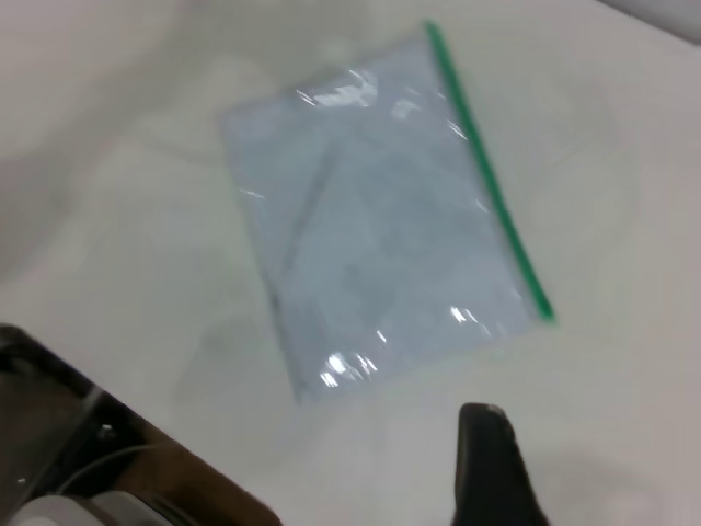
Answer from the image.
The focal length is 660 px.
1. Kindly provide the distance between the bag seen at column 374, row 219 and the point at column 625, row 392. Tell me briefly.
They're about 25.8 centimetres apart.
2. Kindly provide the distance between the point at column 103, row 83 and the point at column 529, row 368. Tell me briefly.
They're about 50.9 centimetres apart.
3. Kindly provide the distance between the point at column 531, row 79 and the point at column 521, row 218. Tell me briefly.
They're about 13.6 centimetres apart.
